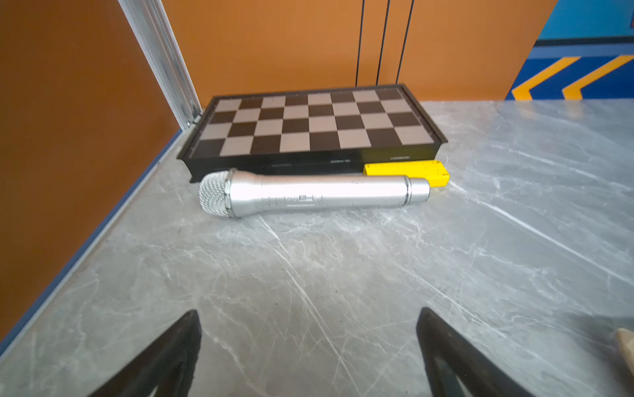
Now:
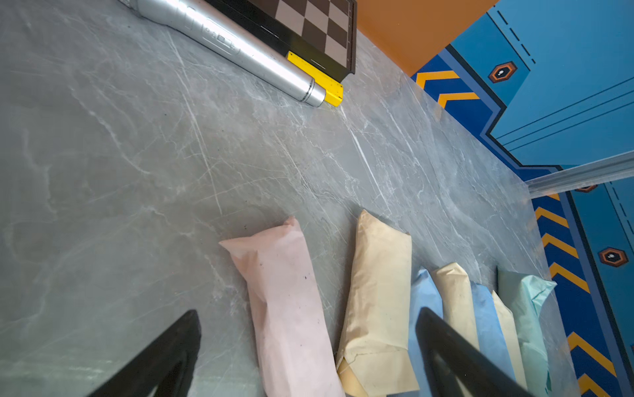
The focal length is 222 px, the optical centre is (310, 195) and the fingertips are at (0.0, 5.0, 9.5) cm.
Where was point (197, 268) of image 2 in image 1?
out of view
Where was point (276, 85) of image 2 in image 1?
[369, 205]
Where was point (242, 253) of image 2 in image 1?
out of view
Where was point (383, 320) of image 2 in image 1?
out of view
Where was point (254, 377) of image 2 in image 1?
out of view
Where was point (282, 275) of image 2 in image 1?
out of view
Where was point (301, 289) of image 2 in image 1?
out of view
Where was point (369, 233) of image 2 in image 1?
out of view
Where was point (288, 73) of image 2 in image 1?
[376, 187]
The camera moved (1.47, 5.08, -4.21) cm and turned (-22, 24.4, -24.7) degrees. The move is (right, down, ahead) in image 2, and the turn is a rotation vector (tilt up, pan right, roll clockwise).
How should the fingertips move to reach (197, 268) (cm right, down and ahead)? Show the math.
In image 1: out of view, so can't triangulate
Depth by eye: about 18.5 cm
Right of the camera: about -9.4 cm
Down from the camera: about 5.7 cm
From the fingertips = (right, down, depth) - fingertips = (-9.4, 5.7, 18.5) - (0.0, 5.0, 9.5) = (-9.4, 0.7, 9.0) cm
If I closed now, would that point be between the fingertips? no
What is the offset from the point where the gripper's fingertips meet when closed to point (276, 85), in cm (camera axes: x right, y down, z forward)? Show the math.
In image 1: (369, 205)
Lens distortion: small, but non-square pixels can throw off triangulation
Depth by eye: about 27.3 cm
Right of the camera: about -4.1 cm
Down from the camera: about -12.5 cm
From the fingertips = (right, down, depth) - fingertips = (-4.1, -12.5, 27.3) - (0.0, 5.0, 9.5) = (-4.1, -17.5, 17.8) cm
If I closed now, would that point be between the fingertips? no
